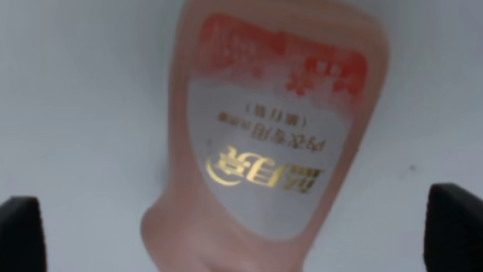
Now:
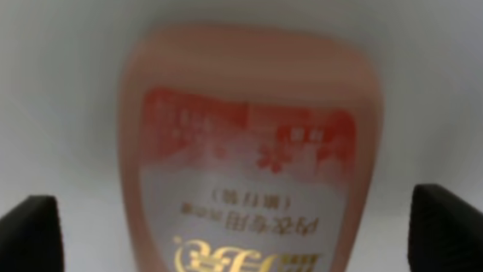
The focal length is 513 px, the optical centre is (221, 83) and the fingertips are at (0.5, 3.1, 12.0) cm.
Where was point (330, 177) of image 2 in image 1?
[340, 107]
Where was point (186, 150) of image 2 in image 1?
[232, 68]
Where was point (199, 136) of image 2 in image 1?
[244, 57]
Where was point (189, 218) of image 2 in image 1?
[224, 125]
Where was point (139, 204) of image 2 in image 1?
[184, 110]
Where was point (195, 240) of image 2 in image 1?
[225, 144]
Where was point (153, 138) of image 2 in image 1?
[206, 56]
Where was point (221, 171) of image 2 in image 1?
[256, 89]
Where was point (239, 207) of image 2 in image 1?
[265, 120]
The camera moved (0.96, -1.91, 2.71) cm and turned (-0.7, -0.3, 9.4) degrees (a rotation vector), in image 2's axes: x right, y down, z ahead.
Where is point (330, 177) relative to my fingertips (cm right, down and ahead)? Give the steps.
In image 1: (340, 107)
Lens distortion: small
Without the rotation = (340, 107) rotated by (0.7, 0.3, -9.4) degrees = (345, 81)
Shift in y = 81 - 177 = -96 px
Pixels from centre = 81 - 83 = -2 px
Depth = (focal length * move down - pixels from centre * move ahead) / shift = (513 * (-1.91) - (-2) * 2.71) / (-96) = (-979.83 - (-5.42)) / (-96) = -974.41 / (-96) = 10.2 cm
Right of the camera = (x - centre x) * depth / focal length = (330 - 221) * 10.2 / 513 = 2.2 cm
Down from the camera = (y - centre y) * depth / focal length = (177 - 83) * 10.2 / 513 = 1.9 cm
From the fingertips = (right, down, depth) - fingertips = (2.2, 1.9, 10.2) - (0.5, 3.1, 12.0) = (1.7, -1.2, -1.8) cm
Between the fingers? maybe
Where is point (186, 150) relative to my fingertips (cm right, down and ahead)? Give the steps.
In image 1: (232, 68)
Lens distortion: small
Without the rotation = (232, 68) rotated by (0.7, 0.3, -9.4) degrees = (232, 60)
Shift in y = 60 - 150 = -90 px
Pixels from centre = 60 - 83 = -23 px
Depth = (focal length * move down - pixels from centre * move ahead) / shift = (513 * (-1.91) - (-23) * 2.71) / (-90) = (-979.83 - (-62.33)) / (-90) = -917.5 / (-90) = 10.2 cm
Right of the camera = (x - centre x) * depth / focal length = (186 - 221) * 10.2 / 513 = -0.7 cm
Down from the camera = (y - centre y) * depth / focal length = (150 - 83) * 10.2 / 513 = 1.3 cm
From the fingertips = (right, down, depth) - fingertips = (-0.7, 1.3, 10.2) - (0.5, 3.1, 12.0) = (-1.2, -1.8, -1.8) cm
Between the fingers? no
